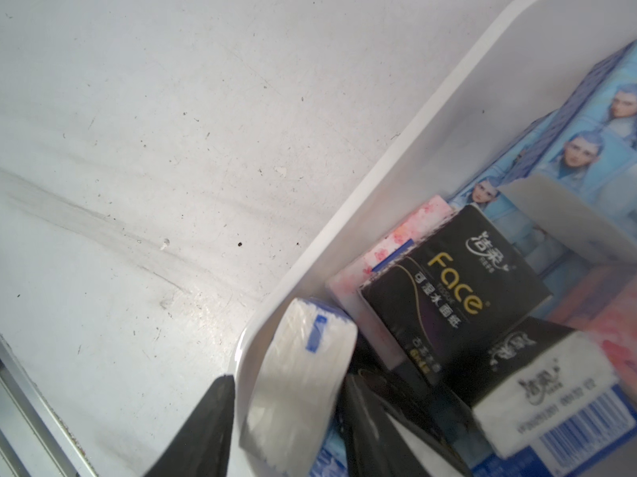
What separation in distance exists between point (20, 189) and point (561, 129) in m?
0.34

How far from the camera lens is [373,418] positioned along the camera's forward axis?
7.6cm

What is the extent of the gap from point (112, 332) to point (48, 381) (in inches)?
2.29

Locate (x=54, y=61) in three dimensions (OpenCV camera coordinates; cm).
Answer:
(-21.1, -13.2, 19.0)

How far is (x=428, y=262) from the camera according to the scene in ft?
0.40

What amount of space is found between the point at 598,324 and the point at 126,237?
0.25 m

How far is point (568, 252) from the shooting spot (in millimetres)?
141

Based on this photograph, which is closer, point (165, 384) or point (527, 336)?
point (527, 336)

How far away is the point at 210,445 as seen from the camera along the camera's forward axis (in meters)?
0.07

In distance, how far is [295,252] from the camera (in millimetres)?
174

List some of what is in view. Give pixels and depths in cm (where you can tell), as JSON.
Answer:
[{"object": "black packet", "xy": [453, 289], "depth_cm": 12.0}, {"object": "box wall", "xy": [397, 186]}, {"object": "white-and-blue packet", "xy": [301, 371], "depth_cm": 9.4}]

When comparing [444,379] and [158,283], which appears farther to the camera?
[158,283]

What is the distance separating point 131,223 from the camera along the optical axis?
177 mm

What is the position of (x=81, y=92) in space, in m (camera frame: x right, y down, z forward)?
(-0.184, -0.106, 0.187)

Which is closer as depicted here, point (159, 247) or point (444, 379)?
point (444, 379)

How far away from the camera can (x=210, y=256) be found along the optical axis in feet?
0.57

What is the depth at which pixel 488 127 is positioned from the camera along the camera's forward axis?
0.18 meters

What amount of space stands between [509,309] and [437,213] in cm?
5.0
